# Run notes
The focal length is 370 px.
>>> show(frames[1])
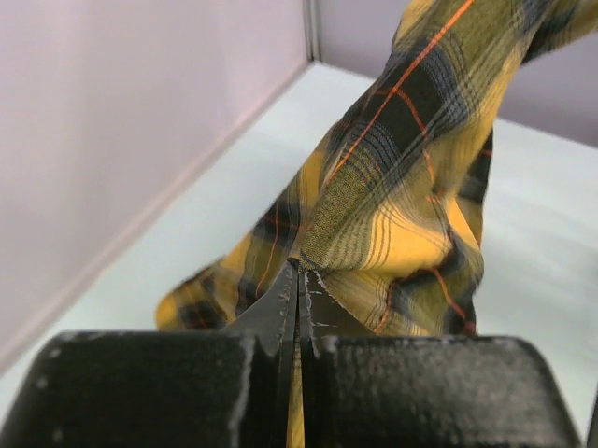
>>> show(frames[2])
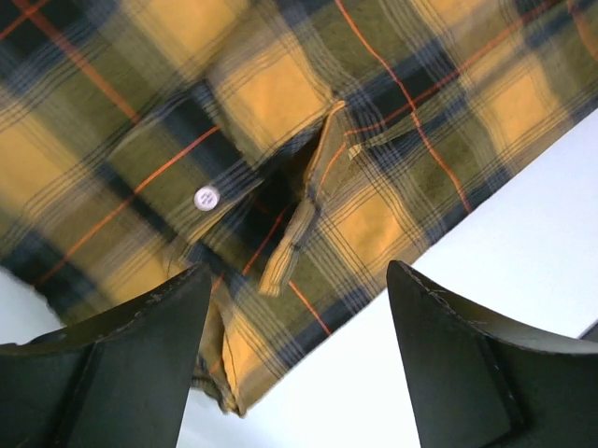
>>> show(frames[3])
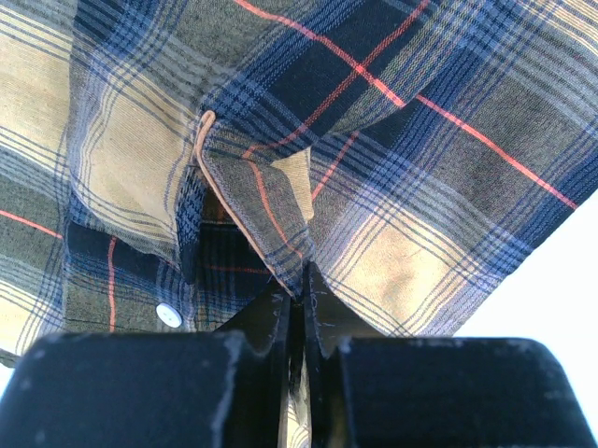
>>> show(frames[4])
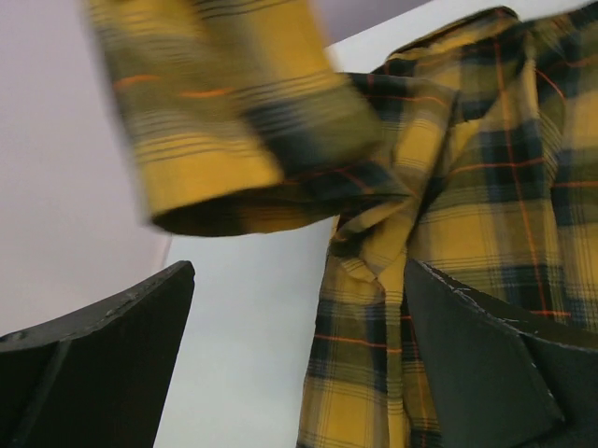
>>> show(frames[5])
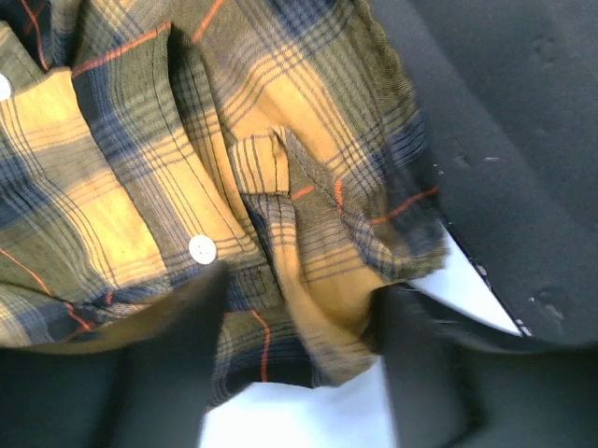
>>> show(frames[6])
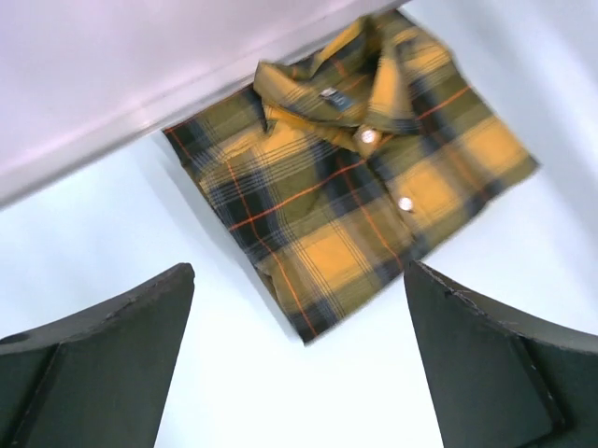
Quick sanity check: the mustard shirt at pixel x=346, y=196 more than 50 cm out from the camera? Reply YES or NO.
NO
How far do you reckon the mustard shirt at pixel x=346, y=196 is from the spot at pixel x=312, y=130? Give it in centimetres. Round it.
The estimated distance from the spot at pixel x=312, y=130 to the mustard shirt at pixel x=346, y=196 is 7 cm.
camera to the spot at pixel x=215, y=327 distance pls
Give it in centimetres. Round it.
The spot at pixel x=215, y=327 has a depth from the camera of 35 cm.
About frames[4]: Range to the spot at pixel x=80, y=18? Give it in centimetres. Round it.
From the lens, the spot at pixel x=80, y=18 is about 57 cm away.
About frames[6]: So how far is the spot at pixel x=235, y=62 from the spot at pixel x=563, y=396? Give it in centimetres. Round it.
The segment joining the spot at pixel x=235, y=62 and the spot at pixel x=563, y=396 has a length of 41 cm.
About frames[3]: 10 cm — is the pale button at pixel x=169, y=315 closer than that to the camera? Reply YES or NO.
NO
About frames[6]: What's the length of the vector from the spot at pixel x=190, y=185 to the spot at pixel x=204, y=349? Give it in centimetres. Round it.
distance from the spot at pixel x=190, y=185 to the spot at pixel x=204, y=349 is roughly 16 cm
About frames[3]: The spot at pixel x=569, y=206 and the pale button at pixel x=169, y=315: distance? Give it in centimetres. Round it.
The distance from the spot at pixel x=569, y=206 to the pale button at pixel x=169, y=315 is 17 cm.
